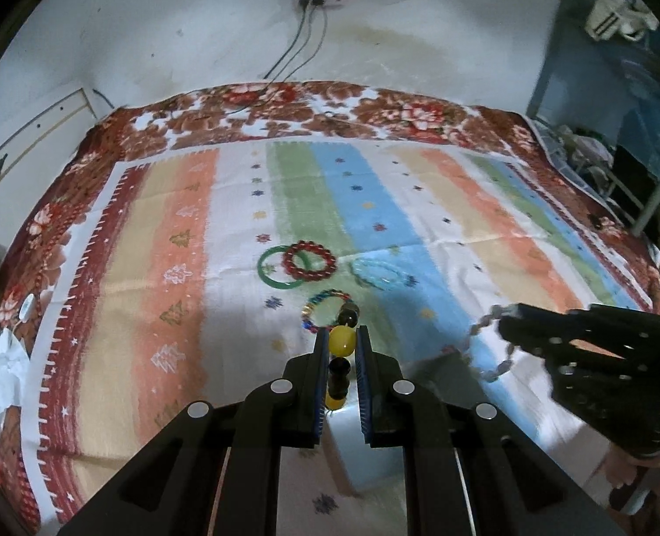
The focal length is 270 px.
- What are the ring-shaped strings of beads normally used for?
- Wearing around the wrist as jewellery.
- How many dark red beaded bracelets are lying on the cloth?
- There is one dark red beaded bracelet on the cloth.
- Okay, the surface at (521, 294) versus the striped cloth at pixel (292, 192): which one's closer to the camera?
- The surface at (521, 294)
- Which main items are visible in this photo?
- Black grippers, several bracelets, a striped cloth, a floral cloth, a pale box and some cables are visible.
